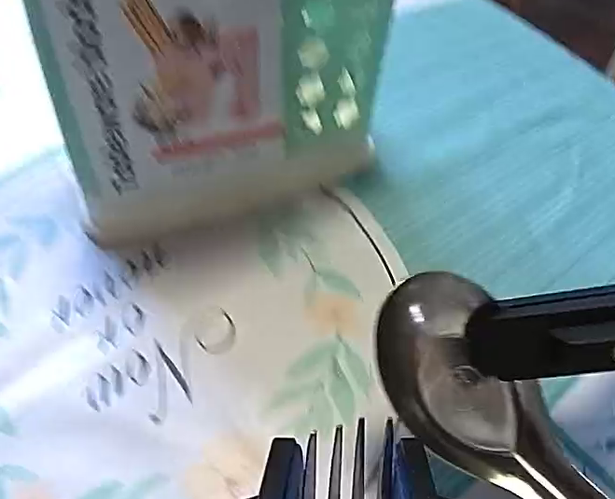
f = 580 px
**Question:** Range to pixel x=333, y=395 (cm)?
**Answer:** 19

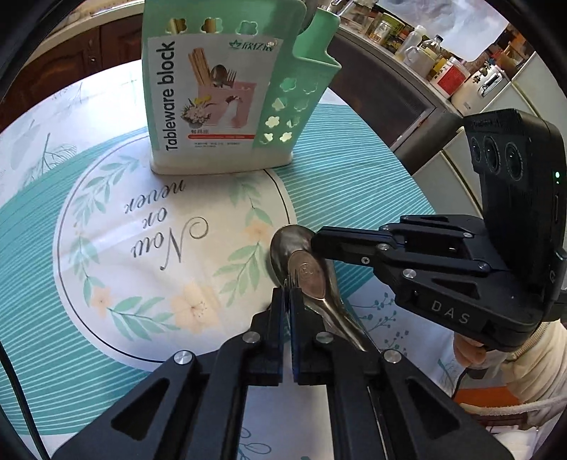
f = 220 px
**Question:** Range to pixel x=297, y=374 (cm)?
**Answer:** 6

